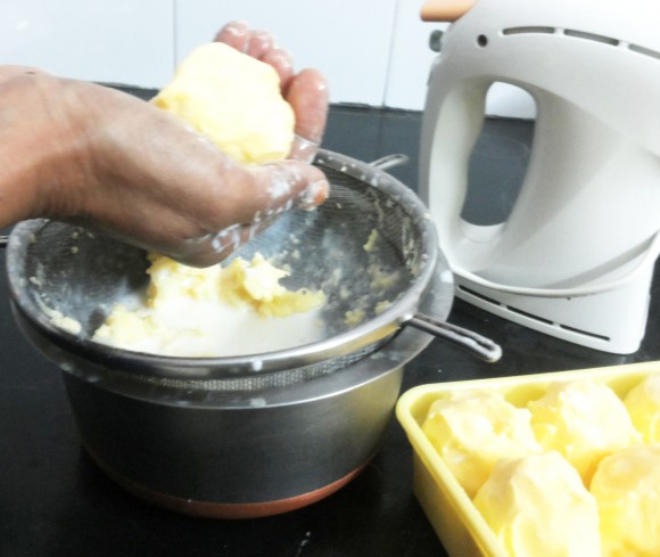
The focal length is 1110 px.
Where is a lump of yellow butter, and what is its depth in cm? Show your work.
Pixel: (214, 312)
Endpoints: (98, 328), (323, 301)
Apparent size = sqrt((323 - 98)**2 + (328 - 301)**2) = 227 px
Real size ~ 12.3 cm
Distance = focal length * real size / apparent size = 1110 * 12.3 / 227 = 60.1 cm
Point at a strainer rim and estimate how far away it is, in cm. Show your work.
Pixel: (266, 358)
Endpoints: (48, 334), (434, 269)
Apparent size = sqrt((434 - 48)**2 + (334 - 269)**2) = 391 px
Real size ~ 16.2 cm
Distance = focal length * real size / apparent size = 1110 * 16.2 / 391 = 46.0 cm
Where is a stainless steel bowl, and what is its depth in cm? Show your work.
Pixel: (219, 402)
Endpoints: (27, 337), (386, 426)
Apparent size = sqrt((386 - 27)**2 + (426 - 337)**2) = 370 px
Real size ~ 15.8 cm
Distance = focal length * real size / apparent size = 1110 * 15.8 / 370 = 47.4 cm
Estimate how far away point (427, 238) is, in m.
0.536
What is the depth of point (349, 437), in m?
0.497
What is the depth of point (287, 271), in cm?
64.4
